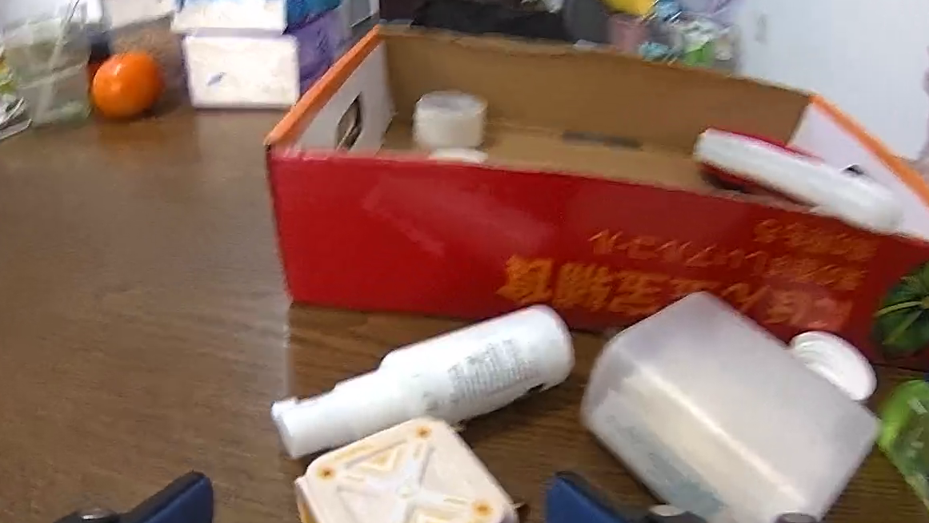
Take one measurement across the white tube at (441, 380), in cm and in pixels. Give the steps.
Physical size ≈ 9.8 cm
Opposite edges: (279, 432), (571, 340)
Size in pixels = √((571 − 279)² + (432 − 340)²) = 306 px
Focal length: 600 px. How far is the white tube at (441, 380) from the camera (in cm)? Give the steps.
Depth = focal length × physical size ÷ size in pixels = 600 × 9.8 ÷ 306 = 19.2 cm
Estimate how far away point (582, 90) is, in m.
0.374
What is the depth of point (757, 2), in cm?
139.7
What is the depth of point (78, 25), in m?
0.443
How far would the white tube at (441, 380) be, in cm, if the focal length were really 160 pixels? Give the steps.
Depth = focal length × physical size ÷ size in pixels = 160 × 9.8 ÷ 306 = 5.1 cm
